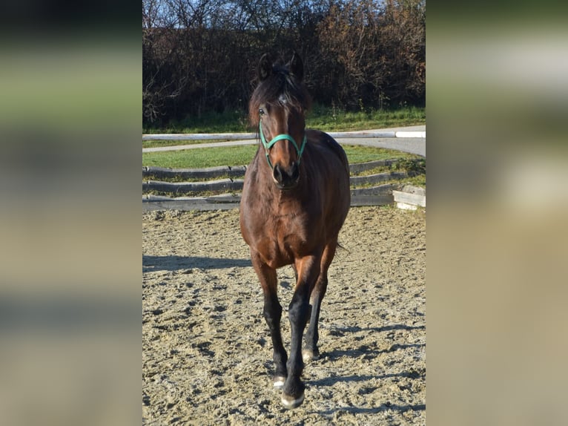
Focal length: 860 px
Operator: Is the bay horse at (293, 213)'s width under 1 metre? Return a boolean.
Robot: True
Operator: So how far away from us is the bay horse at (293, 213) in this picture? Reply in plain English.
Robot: The distance between the lens and the bay horse at (293, 213) is 4.77 metres.
